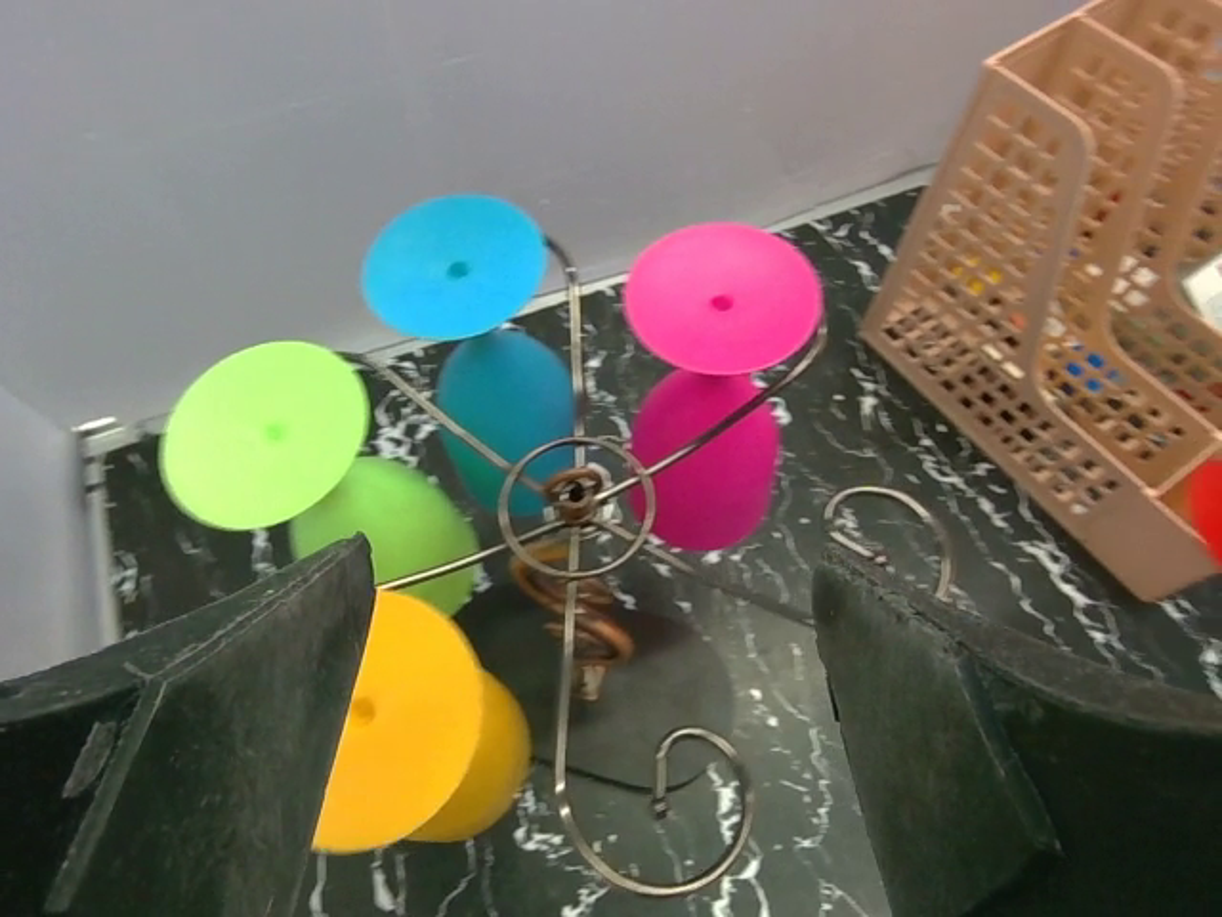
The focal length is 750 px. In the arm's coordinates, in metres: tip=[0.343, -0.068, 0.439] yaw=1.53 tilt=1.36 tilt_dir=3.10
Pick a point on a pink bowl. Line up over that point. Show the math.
Pink bowl: at (715, 497)
Going straight down, the gripper lands at: (584, 775)
Error right in the image ≈ 0.063 m
Error up in the image ≈ 0.108 m
Image right, in the arm's axes = (cos(yaw), sin(yaw)) = (cos(1.53), sin(1.53)) = (0.041, 0.999)
Image up, in the arm's axes = (-sin(yaw), cos(yaw)) = (-0.999, 0.041)
Move = error right × image right + error up × image up = 0.063 × (0.041, 0.999) + 0.108 × (-0.999, 0.041) = (-0.105, 0.067) m
New position = tip + move = (0.343, -0.068) + (-0.105, 0.067) = (0.238, -0.001) m
Length of the move = √((-0.105)² + 0.067²) = 0.125 m
Lined up already (within 0.02 m)? 0.125 ≥ 0.02, so no
